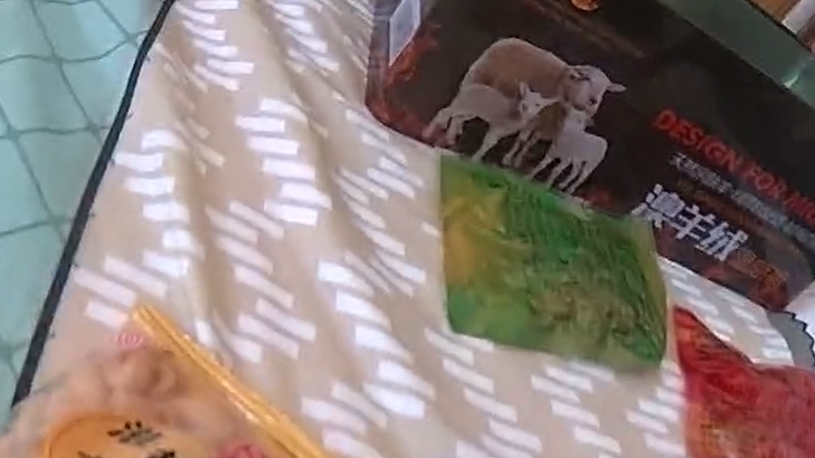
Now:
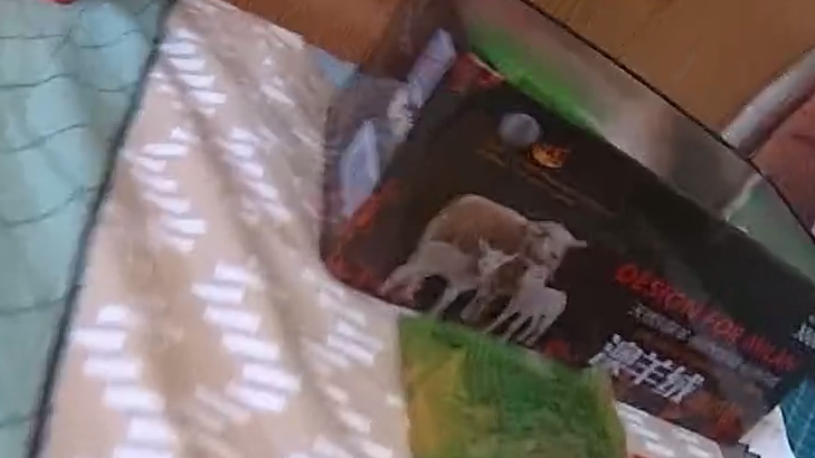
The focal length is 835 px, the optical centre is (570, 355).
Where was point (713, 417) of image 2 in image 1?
[759, 280]
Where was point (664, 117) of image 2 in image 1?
out of view
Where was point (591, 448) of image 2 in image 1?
[627, 286]
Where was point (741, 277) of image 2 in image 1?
[781, 131]
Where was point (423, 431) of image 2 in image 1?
[457, 259]
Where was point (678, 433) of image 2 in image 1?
[722, 294]
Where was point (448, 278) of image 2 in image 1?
[489, 121]
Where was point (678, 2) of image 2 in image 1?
out of view
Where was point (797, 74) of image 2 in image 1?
out of view
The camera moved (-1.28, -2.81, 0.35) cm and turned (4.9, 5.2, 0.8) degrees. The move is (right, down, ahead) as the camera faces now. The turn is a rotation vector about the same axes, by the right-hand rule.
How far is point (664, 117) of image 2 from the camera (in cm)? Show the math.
Same point in image 1: out of view, so can't triangulate
Estimated depth ≈ 35.5 cm
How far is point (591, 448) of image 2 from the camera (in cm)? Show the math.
Same point in image 1: (627, 286)
Lens distortion: small
Corrected for the turn = (627, 286) rotated by (-4.9, -5.2, -0.8) degrees = (551, 357)
Disparity in y = 357 - 448 = -91 px
Pixels from centre = 357 - 355 = 2 px
Depth = (focal length · move down - pixels from centre · move ahead) / disparity = (835 · (-2.81) - 2 · 0.35) / (-91) = (-2346.35 - 0.7) / (-91) = -2347.05 / (-91) = 25.8 cm
